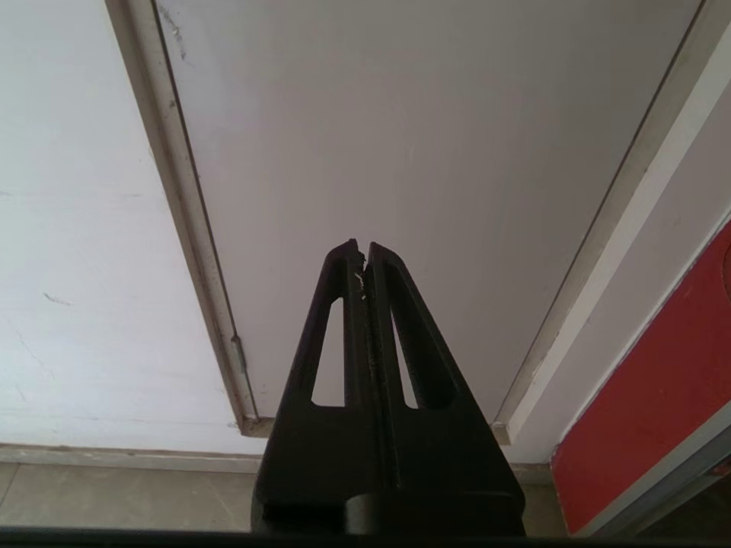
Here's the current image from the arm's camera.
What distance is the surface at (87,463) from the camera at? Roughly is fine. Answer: 112 cm
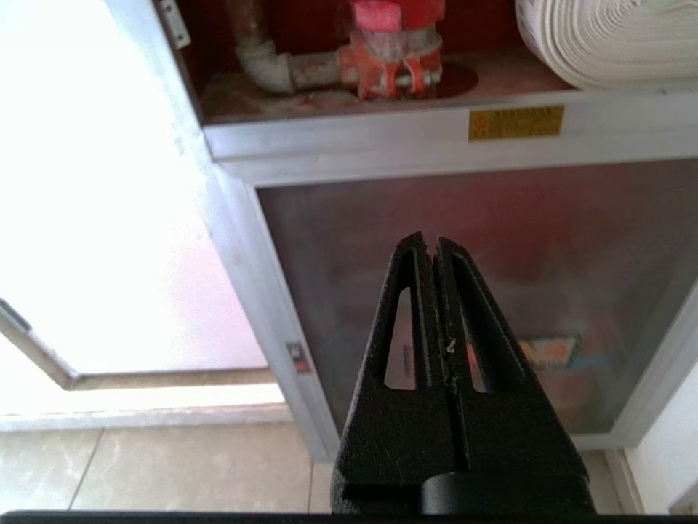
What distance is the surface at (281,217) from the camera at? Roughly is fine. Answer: 57 cm
